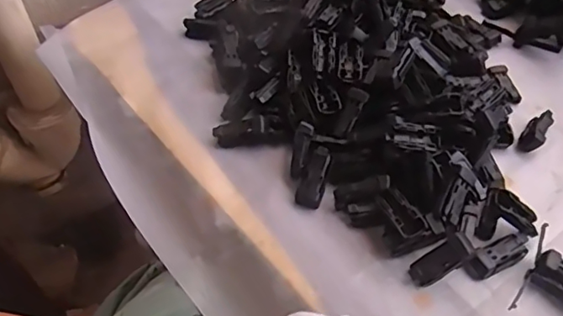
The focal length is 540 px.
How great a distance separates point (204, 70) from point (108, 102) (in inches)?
3.84

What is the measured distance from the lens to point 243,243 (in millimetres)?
424

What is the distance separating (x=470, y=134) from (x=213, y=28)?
288mm

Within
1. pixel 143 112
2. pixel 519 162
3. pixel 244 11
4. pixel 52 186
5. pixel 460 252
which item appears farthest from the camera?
pixel 52 186

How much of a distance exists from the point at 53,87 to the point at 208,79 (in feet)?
0.86

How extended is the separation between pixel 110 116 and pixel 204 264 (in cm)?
18.6

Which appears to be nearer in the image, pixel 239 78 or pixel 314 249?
pixel 314 249

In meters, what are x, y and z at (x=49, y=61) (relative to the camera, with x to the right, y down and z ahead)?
(-0.229, -0.095, 0.553)

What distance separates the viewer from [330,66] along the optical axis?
0.49m

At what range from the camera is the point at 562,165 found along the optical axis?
1.509ft

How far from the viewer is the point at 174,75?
1.784 ft

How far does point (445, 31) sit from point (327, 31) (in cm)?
11.6

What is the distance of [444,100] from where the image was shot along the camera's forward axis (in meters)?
0.43

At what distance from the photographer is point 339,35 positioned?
1.678 ft

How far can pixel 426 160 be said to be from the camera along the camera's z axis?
41.0cm

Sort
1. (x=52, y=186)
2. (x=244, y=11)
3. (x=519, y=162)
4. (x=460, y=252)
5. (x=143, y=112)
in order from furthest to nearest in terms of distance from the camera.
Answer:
(x=52, y=186), (x=244, y=11), (x=143, y=112), (x=519, y=162), (x=460, y=252)

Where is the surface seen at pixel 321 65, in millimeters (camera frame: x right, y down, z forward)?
(37, -85, 494)

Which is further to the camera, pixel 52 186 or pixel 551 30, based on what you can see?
pixel 52 186

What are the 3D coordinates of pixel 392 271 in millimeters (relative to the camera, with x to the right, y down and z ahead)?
(84, 86, 400)

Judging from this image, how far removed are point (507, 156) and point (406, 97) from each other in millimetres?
110

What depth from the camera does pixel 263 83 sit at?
1.659ft

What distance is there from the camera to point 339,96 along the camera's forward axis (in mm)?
474

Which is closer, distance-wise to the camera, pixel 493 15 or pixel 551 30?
pixel 551 30
